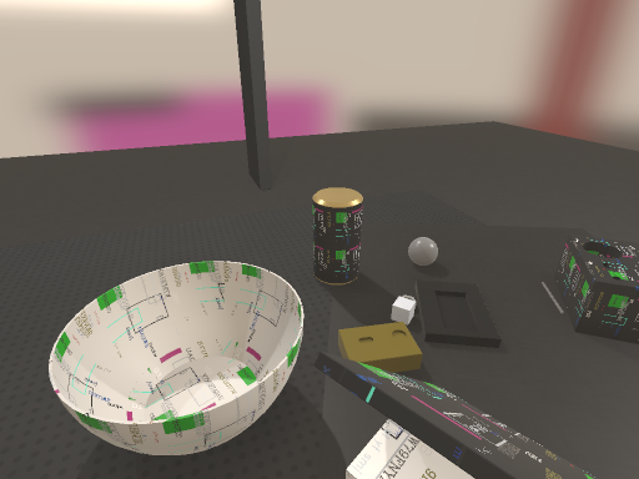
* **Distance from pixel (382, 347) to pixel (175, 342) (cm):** 21.2
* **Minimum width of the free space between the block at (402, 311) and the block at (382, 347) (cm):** 2.1
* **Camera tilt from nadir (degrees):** 63
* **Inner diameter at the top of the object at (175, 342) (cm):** 18.6
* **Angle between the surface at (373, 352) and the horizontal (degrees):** 0
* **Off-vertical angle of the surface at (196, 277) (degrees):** 10
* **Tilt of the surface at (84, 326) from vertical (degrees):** 7
